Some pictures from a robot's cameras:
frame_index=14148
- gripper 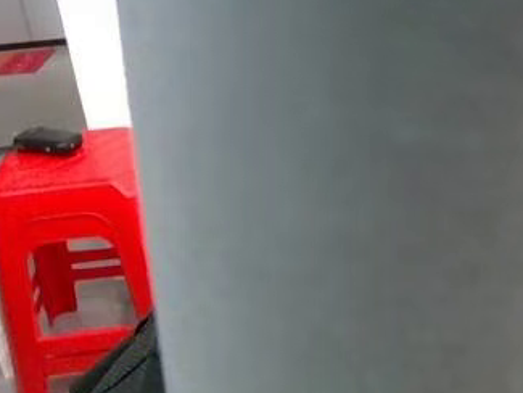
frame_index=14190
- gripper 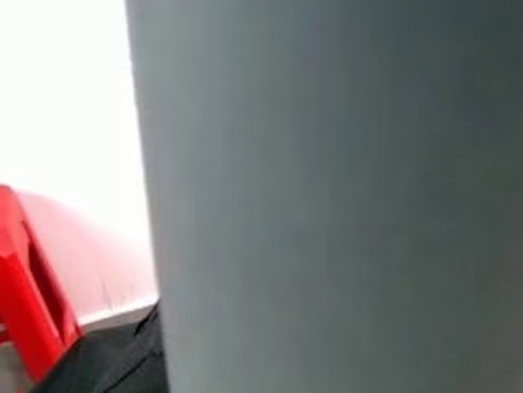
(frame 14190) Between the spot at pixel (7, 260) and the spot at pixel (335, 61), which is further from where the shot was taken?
From the camera's viewpoint, the farther of the spot at pixel (335, 61) and the spot at pixel (7, 260) is the spot at pixel (7, 260).

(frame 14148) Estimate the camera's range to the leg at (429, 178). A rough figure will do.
Measured from the camera, the leg at (429, 178) is 4 centimetres away.

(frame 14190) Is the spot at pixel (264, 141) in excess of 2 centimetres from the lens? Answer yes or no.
yes

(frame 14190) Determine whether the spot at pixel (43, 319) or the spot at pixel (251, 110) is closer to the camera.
Of the two, the spot at pixel (43, 319) and the spot at pixel (251, 110), the one nearest the camera is the spot at pixel (251, 110).

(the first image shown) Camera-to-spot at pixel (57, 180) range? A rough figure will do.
The spot at pixel (57, 180) sits 108 centimetres from the camera.

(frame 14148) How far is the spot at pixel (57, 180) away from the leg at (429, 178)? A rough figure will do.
The spot at pixel (57, 180) and the leg at (429, 178) are 109 centimetres apart.

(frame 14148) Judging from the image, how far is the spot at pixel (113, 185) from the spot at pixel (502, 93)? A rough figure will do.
As the crow flies, the spot at pixel (113, 185) to the spot at pixel (502, 93) is 105 centimetres.

